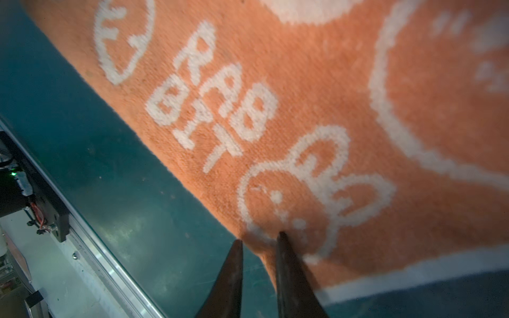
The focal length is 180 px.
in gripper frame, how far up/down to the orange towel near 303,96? up: 73 millimeters
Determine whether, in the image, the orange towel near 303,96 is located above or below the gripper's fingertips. above
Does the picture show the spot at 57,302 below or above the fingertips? below
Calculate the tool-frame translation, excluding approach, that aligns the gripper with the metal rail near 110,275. left: 186 millimeters, down: 154 millimeters
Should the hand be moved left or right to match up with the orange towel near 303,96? right
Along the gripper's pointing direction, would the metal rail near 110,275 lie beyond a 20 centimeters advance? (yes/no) no
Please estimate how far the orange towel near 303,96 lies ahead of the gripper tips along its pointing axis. 10 millimeters
